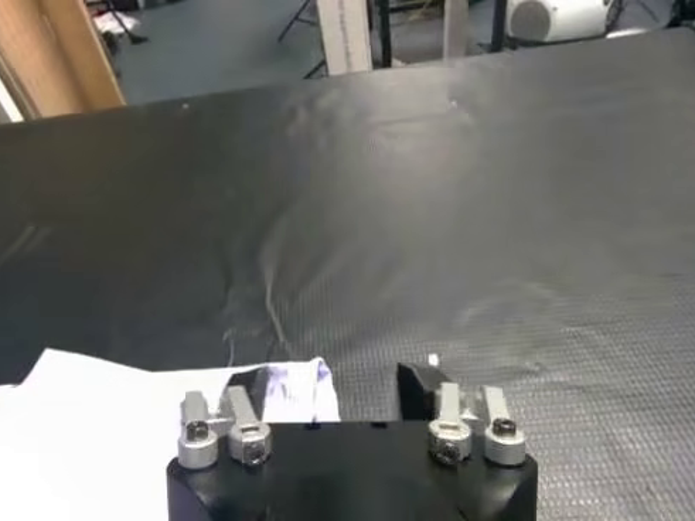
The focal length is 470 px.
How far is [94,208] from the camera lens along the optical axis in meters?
0.38

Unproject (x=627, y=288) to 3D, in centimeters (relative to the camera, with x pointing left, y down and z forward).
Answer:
(-15.0, 1.5, 26.0)

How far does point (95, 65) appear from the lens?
6.393 ft

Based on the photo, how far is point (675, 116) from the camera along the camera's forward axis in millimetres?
373

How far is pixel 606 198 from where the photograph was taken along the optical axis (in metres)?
0.31

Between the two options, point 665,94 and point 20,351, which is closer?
point 20,351

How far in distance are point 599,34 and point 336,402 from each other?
2.80 meters

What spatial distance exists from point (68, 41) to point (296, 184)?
86.66 inches

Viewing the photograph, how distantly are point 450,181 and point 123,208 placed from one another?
0.26 m

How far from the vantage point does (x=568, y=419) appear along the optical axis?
210 mm

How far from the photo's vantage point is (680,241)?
0.28m

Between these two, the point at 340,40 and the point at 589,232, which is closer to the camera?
the point at 589,232

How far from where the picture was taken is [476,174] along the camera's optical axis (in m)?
0.35

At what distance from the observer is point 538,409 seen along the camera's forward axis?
21.5 cm

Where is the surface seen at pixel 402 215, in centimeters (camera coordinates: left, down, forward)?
(-3.7, -3.1, 32.6)

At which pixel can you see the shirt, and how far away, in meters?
(283, 390), 0.251 meters

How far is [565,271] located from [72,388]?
0.927ft

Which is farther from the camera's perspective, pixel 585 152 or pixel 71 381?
pixel 585 152
